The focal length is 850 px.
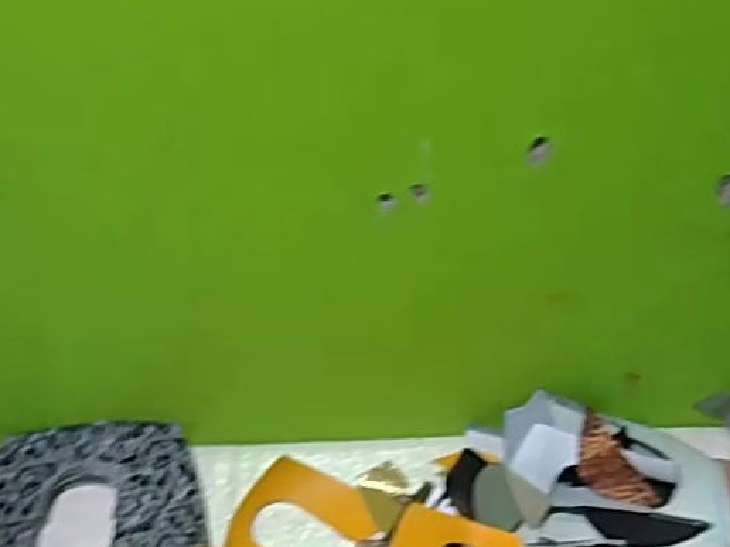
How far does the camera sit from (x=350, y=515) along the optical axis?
28.73 inches

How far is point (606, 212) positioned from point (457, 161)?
12.6 cm

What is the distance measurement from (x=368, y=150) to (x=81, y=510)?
386mm

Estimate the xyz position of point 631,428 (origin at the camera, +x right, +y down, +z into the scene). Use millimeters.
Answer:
(243, 142, 748)

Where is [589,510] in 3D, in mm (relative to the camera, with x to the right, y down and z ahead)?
(194, 205, 704)

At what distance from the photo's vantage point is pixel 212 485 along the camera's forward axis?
75.3 centimetres

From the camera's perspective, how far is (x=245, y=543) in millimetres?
690

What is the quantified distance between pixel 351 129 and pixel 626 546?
39.3 centimetres

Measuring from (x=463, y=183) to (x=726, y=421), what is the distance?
0.377 metres

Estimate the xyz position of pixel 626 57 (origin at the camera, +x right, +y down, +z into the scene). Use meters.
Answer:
(0.179, -0.144, 0.590)

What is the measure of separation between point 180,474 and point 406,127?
35.6cm

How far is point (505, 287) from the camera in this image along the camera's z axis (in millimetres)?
689

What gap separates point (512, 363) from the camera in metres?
0.738

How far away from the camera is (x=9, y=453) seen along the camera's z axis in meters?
0.749

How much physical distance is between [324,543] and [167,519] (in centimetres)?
13.0

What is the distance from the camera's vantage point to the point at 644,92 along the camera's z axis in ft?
1.991

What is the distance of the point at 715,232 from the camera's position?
66.3 cm

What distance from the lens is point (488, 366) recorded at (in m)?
0.744
